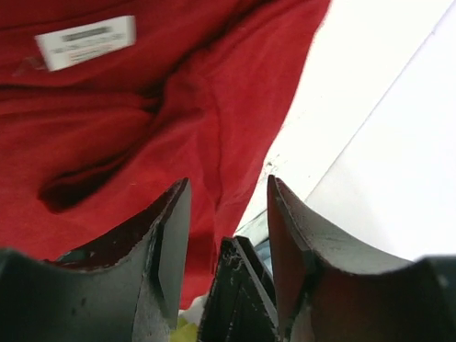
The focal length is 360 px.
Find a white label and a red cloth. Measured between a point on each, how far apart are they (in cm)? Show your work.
White label: at (69, 47), depth ≈ 10.8 cm
Red cloth: at (46, 159), depth ≈ 13.6 cm
Offset in the image plane ≈ 4.1 cm
Depth offset = 13.6 − 10.8 = 2.8 cm
Total distance = √(offset in the image plane² + depth offset²) = √(4.1² + 2.8²) = 5.0 cm
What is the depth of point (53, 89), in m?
0.12
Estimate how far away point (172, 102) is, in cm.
15.8
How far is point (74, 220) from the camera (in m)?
0.15
